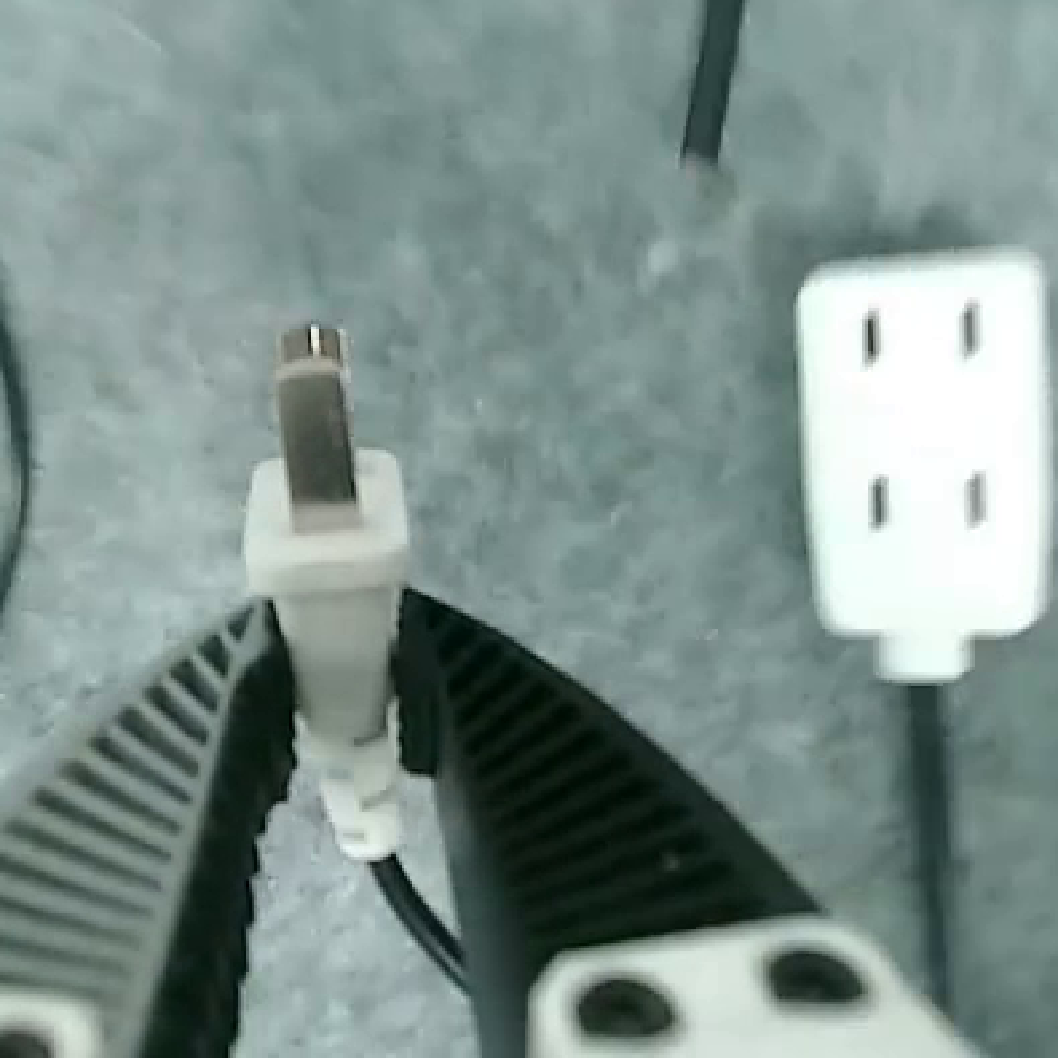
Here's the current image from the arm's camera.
Q1. Give me a length estimate for the white boxy plastic socket block located at (925, 373). Report lengths in centimetres.
A1. 5.8 cm

Q2. What distance is the white boxy plastic socket block located at (925, 373) from the camera at (centimetres)?
A2. 15.9 cm

